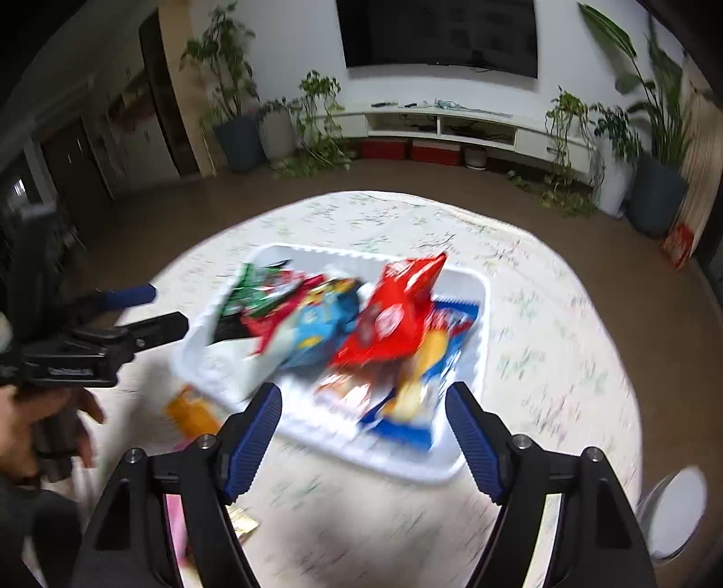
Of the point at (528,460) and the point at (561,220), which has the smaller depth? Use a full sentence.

The point at (528,460) and the point at (561,220) differ in depth, and the closer of them is the point at (528,460).

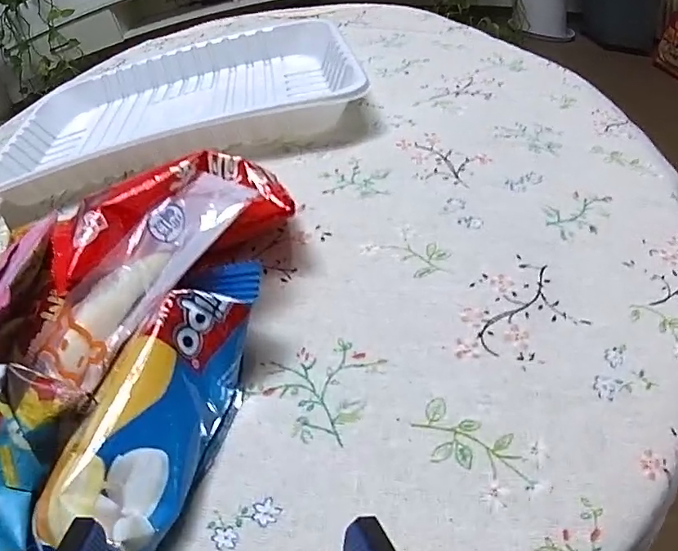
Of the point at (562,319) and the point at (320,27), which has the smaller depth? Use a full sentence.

The point at (562,319) and the point at (320,27) differ in depth, and the closer of them is the point at (562,319).

